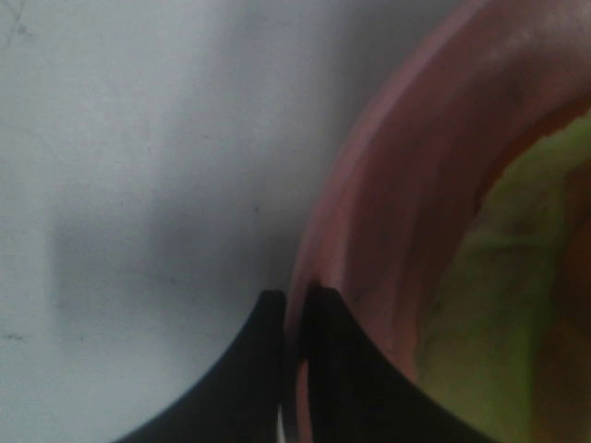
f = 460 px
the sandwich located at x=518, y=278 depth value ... 12.1 cm
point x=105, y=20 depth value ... 10.9 cm
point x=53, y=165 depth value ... 11.7 cm
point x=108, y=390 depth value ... 13.5 cm
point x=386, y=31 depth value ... 11.8 cm
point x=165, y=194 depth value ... 12.2 cm
